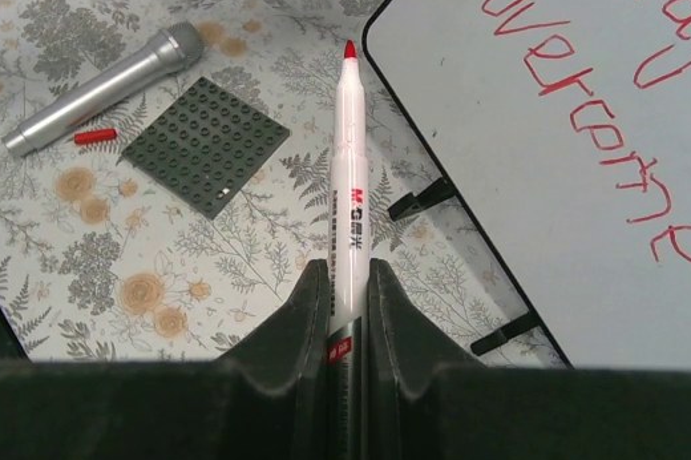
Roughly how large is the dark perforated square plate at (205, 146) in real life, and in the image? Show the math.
True size ≈ 12.7 cm
Opposite edges: (166, 187), (243, 102)
Apparent size = √((243 − 166)² + (187 − 102)²) = 115 px
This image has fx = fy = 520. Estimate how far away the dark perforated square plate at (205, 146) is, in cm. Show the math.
Distance from the camera = focal length × true size / apparent size = 520 × 12.7 / 115 = 57.4 cm
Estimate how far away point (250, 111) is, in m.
0.580
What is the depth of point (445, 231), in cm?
52.9
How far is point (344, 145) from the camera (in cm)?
13.2
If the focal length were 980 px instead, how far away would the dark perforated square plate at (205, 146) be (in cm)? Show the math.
Distance from the camera = focal length × true size / apparent size = 980 × 12.7 / 115 = 108.2 cm
